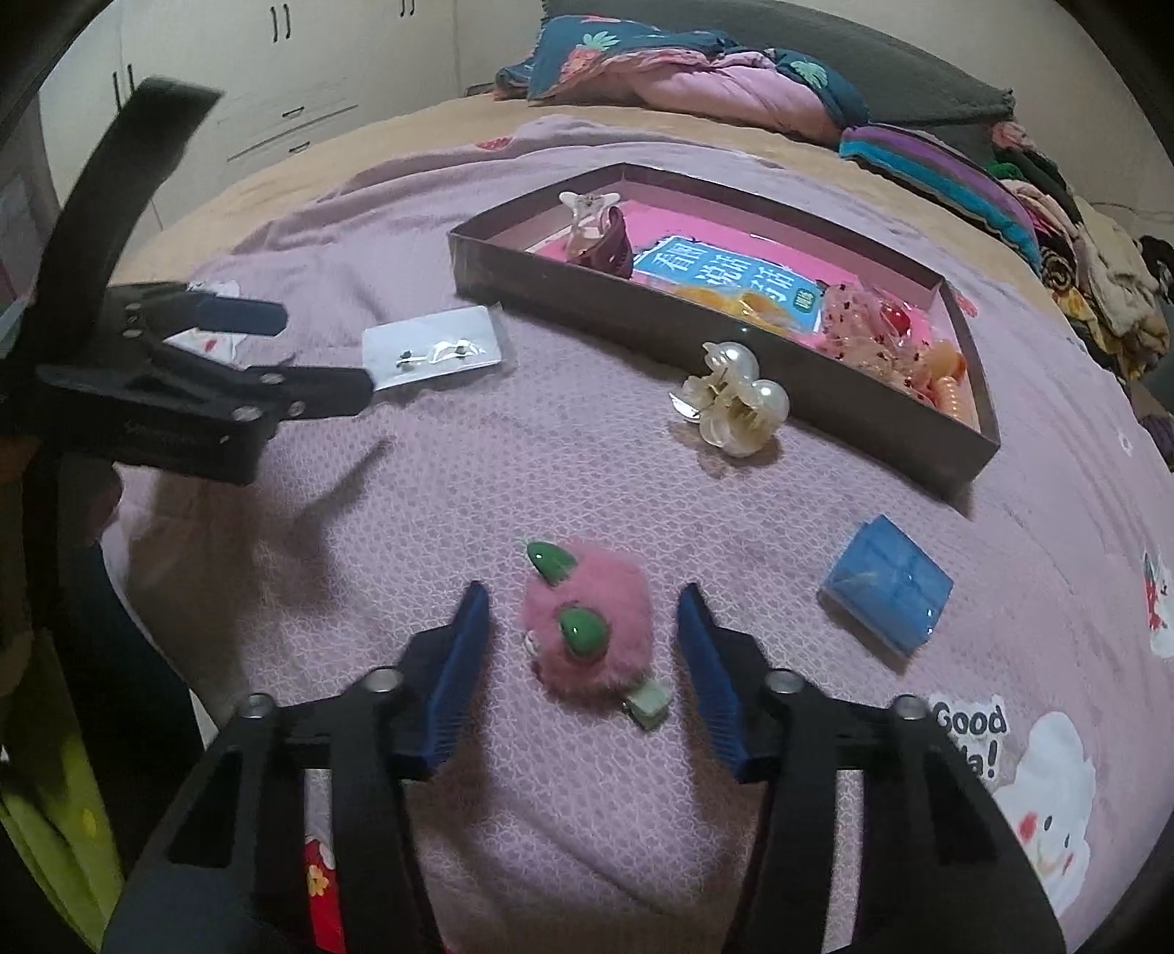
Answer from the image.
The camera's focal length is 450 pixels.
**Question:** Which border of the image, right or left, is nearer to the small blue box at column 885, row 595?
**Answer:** right

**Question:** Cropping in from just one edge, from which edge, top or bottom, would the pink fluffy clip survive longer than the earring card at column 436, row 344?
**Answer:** top

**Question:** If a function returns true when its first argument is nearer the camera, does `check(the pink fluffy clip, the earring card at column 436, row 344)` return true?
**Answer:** yes

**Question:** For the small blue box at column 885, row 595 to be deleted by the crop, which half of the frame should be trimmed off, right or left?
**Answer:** right

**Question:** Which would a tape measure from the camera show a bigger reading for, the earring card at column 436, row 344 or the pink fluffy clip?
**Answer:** the earring card

